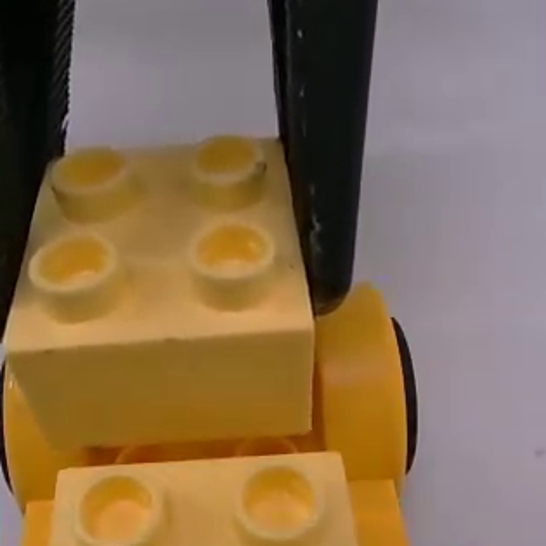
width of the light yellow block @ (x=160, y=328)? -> 32 mm
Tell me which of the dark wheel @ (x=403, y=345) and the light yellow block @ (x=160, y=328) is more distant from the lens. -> The dark wheel
